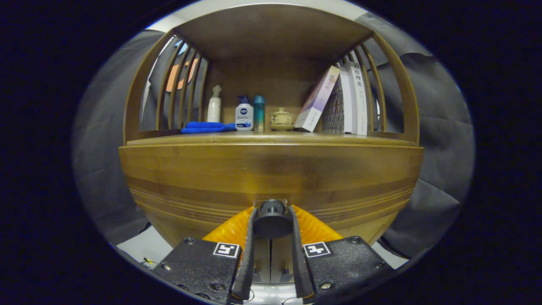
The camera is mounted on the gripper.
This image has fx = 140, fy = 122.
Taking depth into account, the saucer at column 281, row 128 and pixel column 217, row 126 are 18.5 cm apart.
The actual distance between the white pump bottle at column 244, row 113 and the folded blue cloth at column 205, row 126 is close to 14.3 cm.
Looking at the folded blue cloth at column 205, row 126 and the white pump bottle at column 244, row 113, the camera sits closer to the folded blue cloth.
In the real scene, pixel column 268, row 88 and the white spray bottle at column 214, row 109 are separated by 21.0 cm, point to point.
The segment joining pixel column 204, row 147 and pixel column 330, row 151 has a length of 13.7 cm.
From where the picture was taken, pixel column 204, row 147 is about 13.4 cm away.
